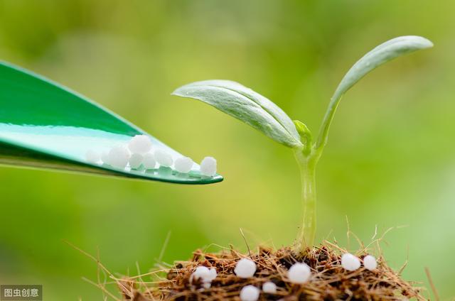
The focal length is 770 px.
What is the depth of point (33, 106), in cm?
14.3
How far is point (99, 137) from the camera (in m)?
0.14
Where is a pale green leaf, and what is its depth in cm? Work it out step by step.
Position in the image: (244, 108)
Edges: (180, 86), (298, 135)
Apparent size = √((298 - 180)² + (135 - 86)²) = 128 px
True size ≈ 2.2 cm
Depth = focal length × true size / apparent size = 770 × 2.2 / 128 = 13.2 cm
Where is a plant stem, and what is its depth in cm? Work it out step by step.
Position in the image: (307, 199)
Edges: (302, 251), (311, 150)
Apparent size = √((311 - 302)² + (251 - 150)²) = 101 px
True size ≈ 1.8 cm
Depth = focal length × true size / apparent size = 770 × 1.8 / 101 = 13.7 cm
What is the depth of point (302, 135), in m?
0.14
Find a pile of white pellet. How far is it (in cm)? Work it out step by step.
Position in the image: (146, 157)
Edges: (87, 152), (215, 165)
Apparent size = √((215 - 87)² + (165 - 152)²) = 129 px
True size ≈ 2.1 cm
Depth = focal length × true size / apparent size = 770 × 2.1 / 129 = 12.5 cm
